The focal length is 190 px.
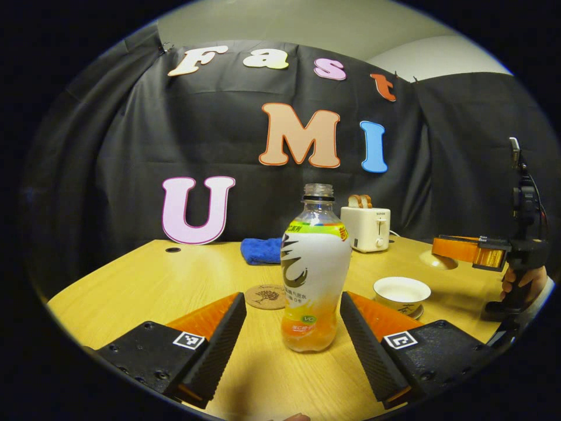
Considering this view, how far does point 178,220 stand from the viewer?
660mm

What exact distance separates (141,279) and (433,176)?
1.20 metres

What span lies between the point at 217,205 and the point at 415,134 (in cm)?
102.3

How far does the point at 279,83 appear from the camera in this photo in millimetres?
638

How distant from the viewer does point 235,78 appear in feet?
1.97

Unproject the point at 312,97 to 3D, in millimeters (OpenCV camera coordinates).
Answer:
(128, -567, 676)

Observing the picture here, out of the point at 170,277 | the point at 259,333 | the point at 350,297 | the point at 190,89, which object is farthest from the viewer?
the point at 190,89

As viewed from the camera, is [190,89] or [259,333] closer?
[259,333]

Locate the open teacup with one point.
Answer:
[401,290]

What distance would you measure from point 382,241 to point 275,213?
0.43m

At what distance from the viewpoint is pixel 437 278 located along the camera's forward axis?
0.33m

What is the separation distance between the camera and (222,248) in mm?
650

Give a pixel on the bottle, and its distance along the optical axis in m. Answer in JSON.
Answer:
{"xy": [315, 275], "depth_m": 0.144}

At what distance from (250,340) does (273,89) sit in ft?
2.94

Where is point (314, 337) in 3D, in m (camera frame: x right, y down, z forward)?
(0.034, 0.157, 0.158)

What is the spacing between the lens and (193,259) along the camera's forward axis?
1.687 feet

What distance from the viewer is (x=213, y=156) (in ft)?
2.20

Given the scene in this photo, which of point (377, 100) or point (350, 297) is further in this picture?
point (377, 100)

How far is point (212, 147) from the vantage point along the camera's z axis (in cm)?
66.3
